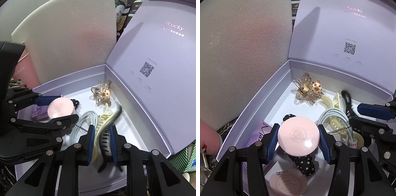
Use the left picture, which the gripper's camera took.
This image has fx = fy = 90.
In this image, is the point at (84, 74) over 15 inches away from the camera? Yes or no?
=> No
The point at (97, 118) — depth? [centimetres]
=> 15.2 centimetres.
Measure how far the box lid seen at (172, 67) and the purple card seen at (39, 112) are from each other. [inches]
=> 10.2 inches or so.
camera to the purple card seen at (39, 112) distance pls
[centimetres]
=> Approximately 18.5 centimetres.
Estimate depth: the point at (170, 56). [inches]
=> Roughly 3.3 inches.
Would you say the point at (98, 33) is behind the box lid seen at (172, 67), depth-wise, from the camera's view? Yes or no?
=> Yes
